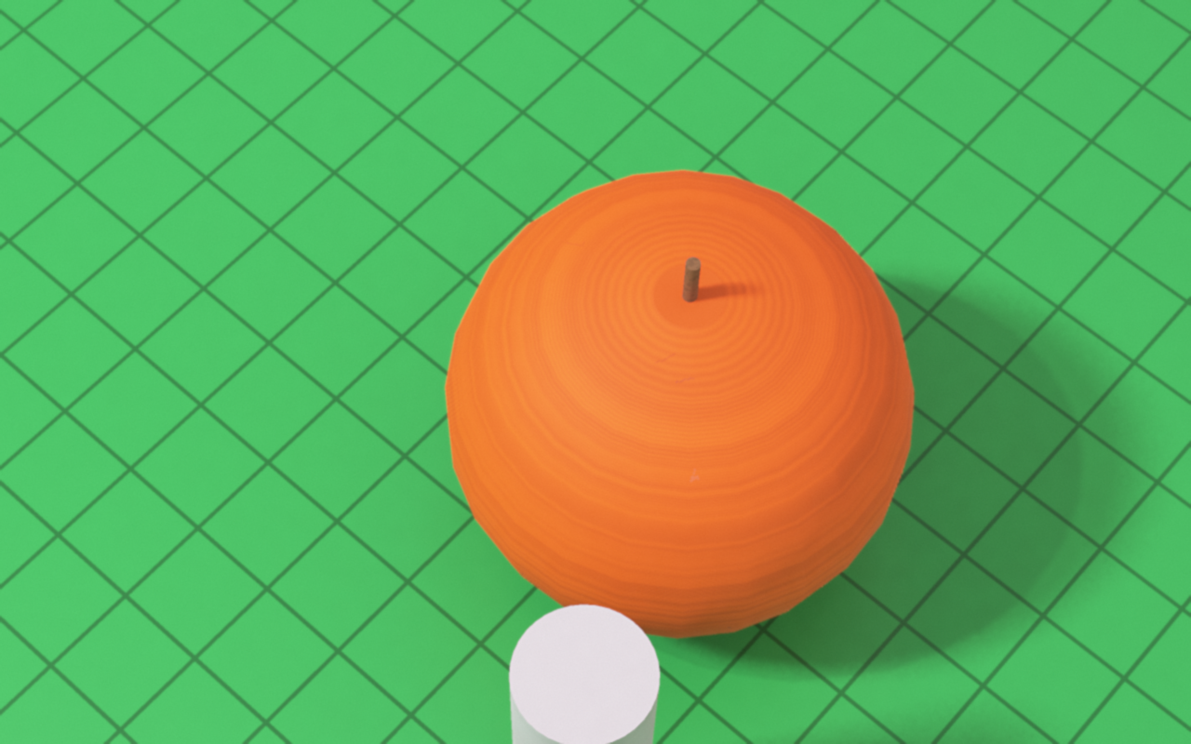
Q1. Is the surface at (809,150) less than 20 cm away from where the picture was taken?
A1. no

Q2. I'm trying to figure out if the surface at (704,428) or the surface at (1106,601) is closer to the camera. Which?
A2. surface at (704,428)

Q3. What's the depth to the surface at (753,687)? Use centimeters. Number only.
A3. 41.8

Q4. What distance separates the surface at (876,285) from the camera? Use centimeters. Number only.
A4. 39.3

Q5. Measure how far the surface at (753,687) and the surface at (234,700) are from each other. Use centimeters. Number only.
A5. 9.4

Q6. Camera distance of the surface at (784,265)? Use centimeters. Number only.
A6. 37.5

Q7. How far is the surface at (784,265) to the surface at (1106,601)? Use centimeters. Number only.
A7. 10.2

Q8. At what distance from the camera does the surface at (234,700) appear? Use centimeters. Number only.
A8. 41.5

